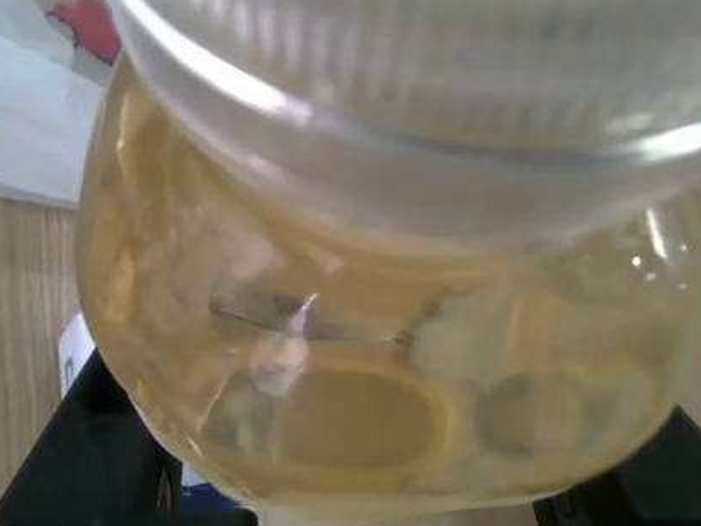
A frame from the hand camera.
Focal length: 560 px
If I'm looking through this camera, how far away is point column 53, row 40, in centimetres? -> Roughly 29.9 centimetres.
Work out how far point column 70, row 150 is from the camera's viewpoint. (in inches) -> I'd estimate 9.3 inches.
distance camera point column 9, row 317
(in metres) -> Point column 9, row 317 sits about 0.248 metres away.
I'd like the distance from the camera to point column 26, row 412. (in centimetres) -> Maybe 23.6 centimetres.
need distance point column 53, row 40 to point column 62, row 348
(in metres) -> They're about 0.179 metres apart.
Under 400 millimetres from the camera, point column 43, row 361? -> yes
